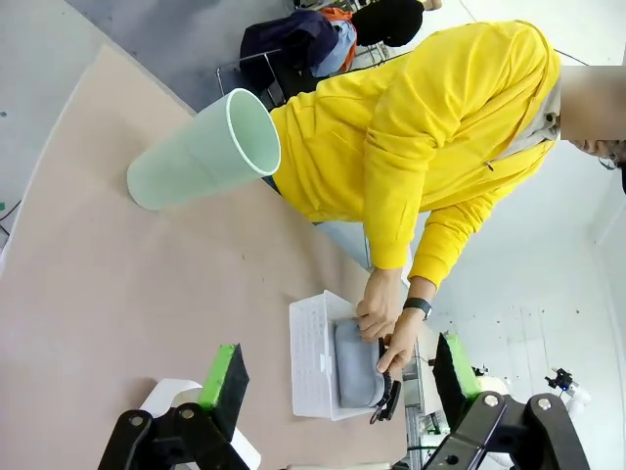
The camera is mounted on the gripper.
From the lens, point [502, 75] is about 521 millimetres away.
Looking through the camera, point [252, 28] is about 1872 millimetres away.
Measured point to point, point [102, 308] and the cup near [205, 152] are 182 millimetres apart.
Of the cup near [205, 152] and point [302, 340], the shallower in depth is the cup near [205, 152].
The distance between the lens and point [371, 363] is 686 millimetres.
